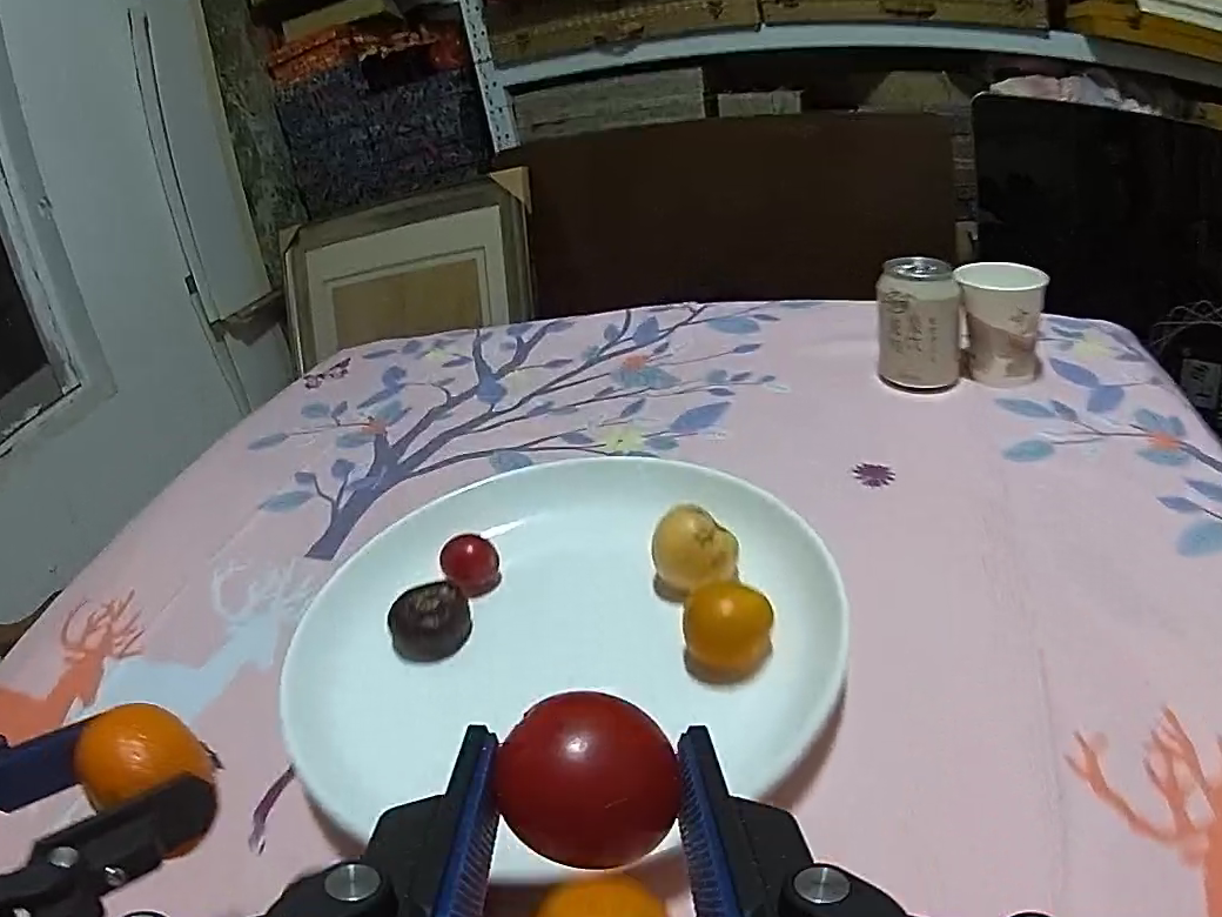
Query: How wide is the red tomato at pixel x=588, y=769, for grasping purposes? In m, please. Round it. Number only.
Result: 0.03
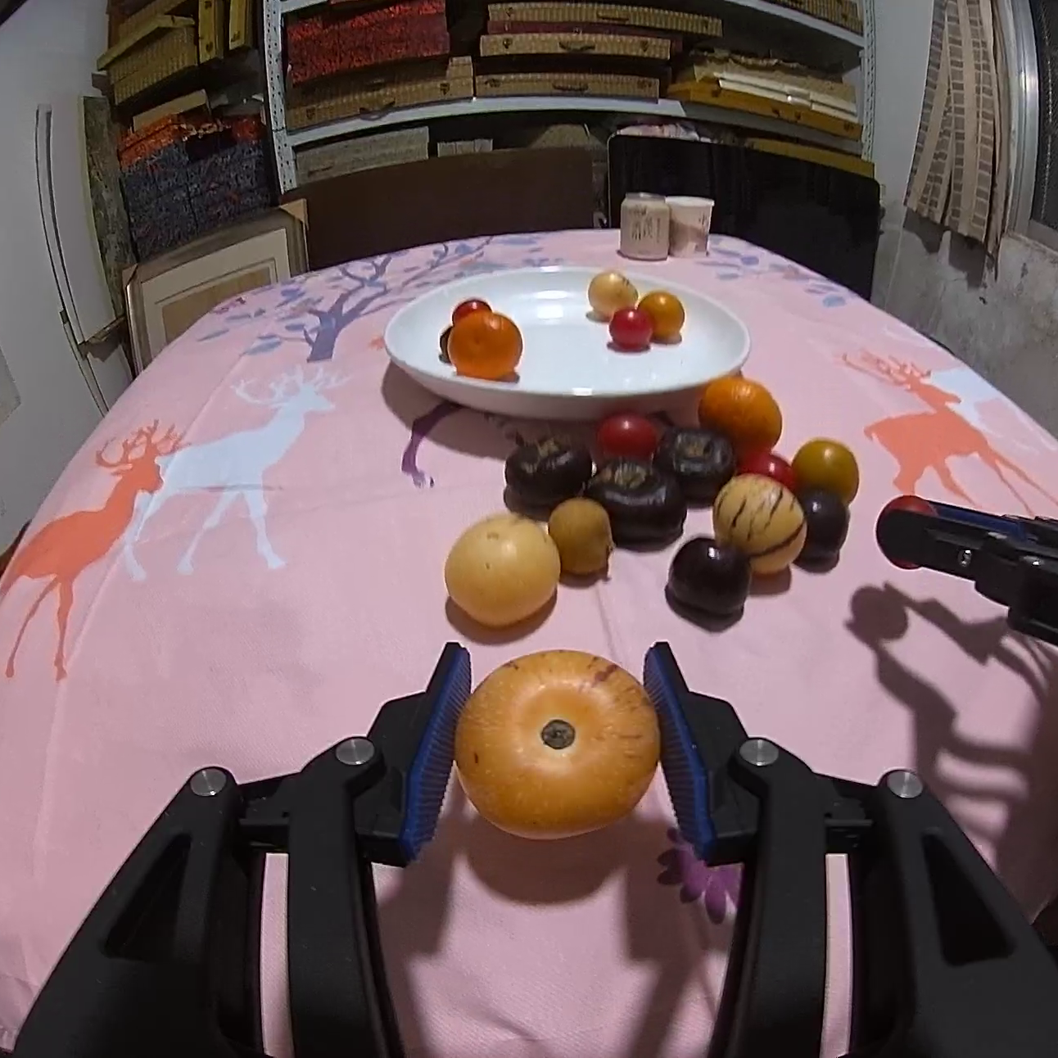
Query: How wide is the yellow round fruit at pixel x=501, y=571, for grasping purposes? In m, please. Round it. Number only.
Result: 0.04
